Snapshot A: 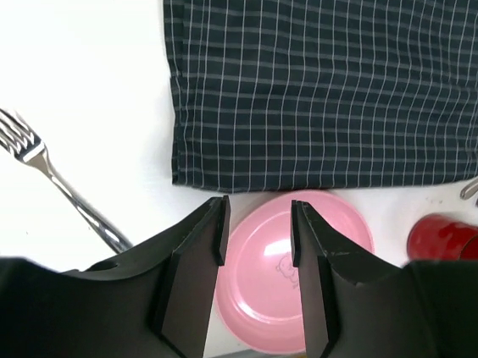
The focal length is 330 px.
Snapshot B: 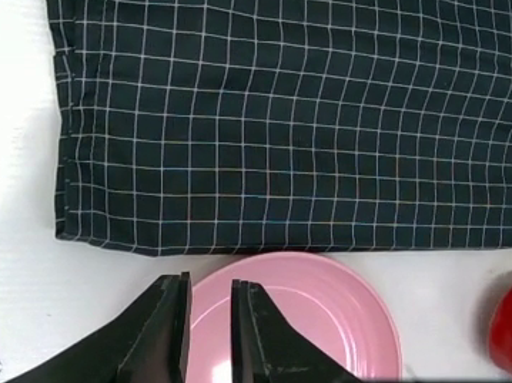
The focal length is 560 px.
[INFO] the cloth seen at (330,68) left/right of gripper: Right
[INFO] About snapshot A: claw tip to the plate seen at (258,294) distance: 0.274 metres
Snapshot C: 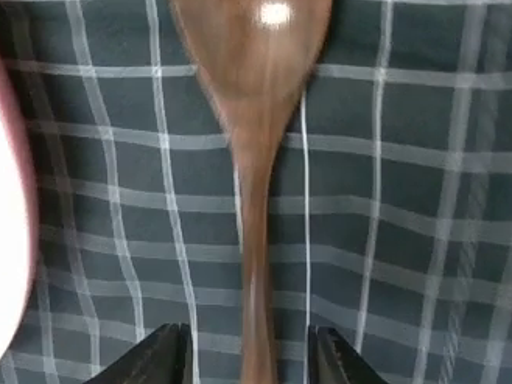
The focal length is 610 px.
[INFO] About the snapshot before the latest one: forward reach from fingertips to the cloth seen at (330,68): 0.234 metres
